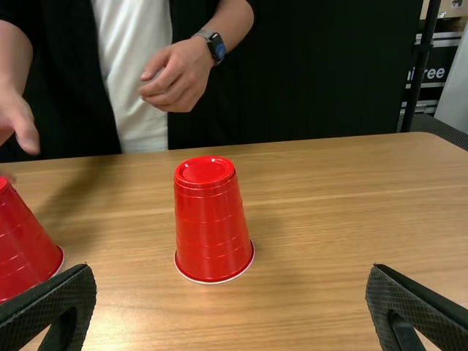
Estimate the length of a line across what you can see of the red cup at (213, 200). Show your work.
Real size: about 13.6 cm
Edge pixels: (213, 156), (214, 283)
Size in pixels = sqrt((214 - 213)^2 + (283 - 156)^2) = 127 px
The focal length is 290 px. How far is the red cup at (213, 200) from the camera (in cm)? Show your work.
Distance = focal length * real size / size in pixels = 290 * 13.6 / 127 = 31.1 cm
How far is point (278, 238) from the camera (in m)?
0.36
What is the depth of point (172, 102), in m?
0.44
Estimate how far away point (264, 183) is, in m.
0.48
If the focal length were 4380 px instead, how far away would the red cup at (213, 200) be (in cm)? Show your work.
Distance = focal length * real size / size in pixels = 4380 * 13.6 / 127 = 469.0 cm
